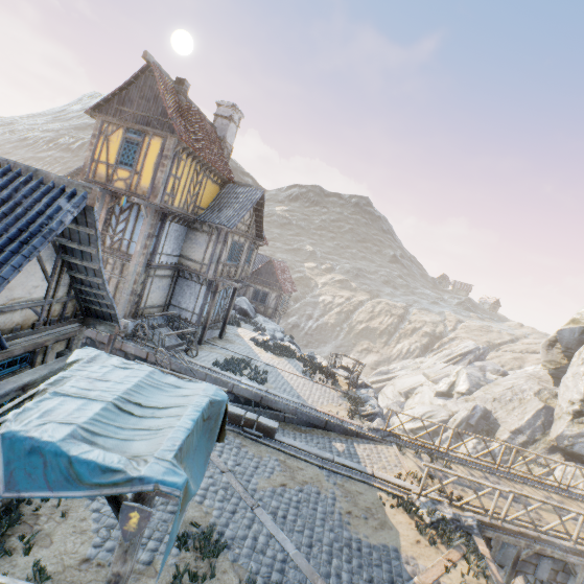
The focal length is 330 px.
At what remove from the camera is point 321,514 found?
929cm

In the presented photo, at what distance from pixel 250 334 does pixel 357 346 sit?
37.2 metres

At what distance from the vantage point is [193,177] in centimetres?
1711

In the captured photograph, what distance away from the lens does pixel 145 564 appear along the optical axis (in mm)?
6579

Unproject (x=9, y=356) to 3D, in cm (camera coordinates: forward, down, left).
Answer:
(587, 109, 478)

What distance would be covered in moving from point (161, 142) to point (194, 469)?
13.9 m

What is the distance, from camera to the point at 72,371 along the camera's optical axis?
6.36 m

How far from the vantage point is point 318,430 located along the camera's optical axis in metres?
15.1

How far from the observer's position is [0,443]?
444 centimetres

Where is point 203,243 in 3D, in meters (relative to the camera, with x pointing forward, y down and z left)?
(19.20, -2.77, 5.05)

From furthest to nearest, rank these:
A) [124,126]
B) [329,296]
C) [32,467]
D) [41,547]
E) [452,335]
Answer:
[329,296]
[452,335]
[124,126]
[41,547]
[32,467]

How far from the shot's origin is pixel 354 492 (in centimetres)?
1068

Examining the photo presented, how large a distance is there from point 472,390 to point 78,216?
136 ft

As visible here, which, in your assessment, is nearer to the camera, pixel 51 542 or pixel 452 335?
pixel 51 542

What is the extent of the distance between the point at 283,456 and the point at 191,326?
10.7 metres

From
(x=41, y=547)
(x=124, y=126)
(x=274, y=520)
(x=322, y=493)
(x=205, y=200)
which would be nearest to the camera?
(x=41, y=547)

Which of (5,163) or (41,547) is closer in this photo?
(5,163)

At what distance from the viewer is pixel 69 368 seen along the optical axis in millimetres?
6553

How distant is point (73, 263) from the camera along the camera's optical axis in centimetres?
689

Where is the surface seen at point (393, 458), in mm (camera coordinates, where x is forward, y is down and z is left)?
(13662, 6726, -4134)

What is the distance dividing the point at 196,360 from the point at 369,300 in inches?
2547

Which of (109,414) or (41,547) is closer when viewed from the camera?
(109,414)

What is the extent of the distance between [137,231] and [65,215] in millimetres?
12984
